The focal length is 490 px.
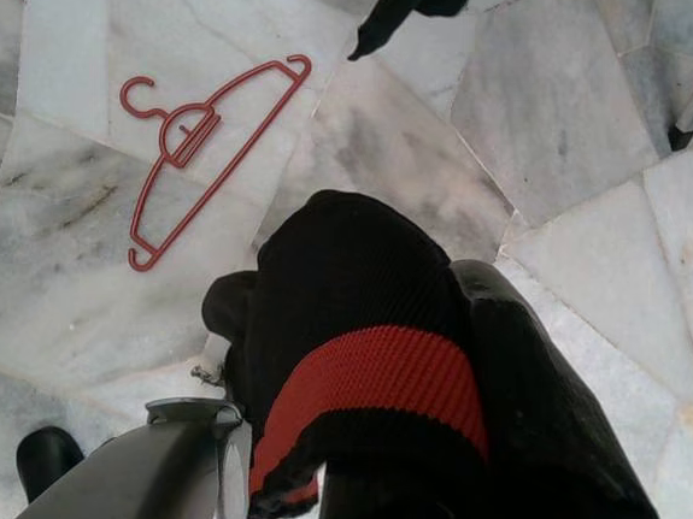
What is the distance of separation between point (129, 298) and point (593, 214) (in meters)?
0.645

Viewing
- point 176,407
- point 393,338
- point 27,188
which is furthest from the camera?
point 27,188

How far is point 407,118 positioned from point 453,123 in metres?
0.065

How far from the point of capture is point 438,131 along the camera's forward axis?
2.205ft

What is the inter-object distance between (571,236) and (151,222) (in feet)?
1.889

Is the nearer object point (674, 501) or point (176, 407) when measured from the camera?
point (176, 407)

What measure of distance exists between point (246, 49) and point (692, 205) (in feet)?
2.232

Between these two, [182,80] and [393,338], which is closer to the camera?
[393,338]

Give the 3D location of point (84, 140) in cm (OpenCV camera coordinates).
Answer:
(-33.5, -15.4, 63.3)

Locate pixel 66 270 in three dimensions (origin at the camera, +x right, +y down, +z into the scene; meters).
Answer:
(-0.352, 0.014, 0.624)

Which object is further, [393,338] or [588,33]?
[588,33]

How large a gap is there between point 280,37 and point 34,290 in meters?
0.456

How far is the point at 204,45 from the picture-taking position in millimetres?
650

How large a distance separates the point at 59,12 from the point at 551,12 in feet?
2.218

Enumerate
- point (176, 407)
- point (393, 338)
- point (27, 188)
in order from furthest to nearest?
point (27, 188) > point (176, 407) > point (393, 338)

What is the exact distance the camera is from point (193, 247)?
63.5cm

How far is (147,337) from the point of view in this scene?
0.625m

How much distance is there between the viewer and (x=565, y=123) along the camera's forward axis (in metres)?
0.689

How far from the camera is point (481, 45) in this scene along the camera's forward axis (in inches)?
26.92

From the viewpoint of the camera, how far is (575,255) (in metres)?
0.684

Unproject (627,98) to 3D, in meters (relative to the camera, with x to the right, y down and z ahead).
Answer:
(0.415, -0.238, 0.698)

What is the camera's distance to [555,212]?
2.240ft

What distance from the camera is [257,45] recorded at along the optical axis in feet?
2.150
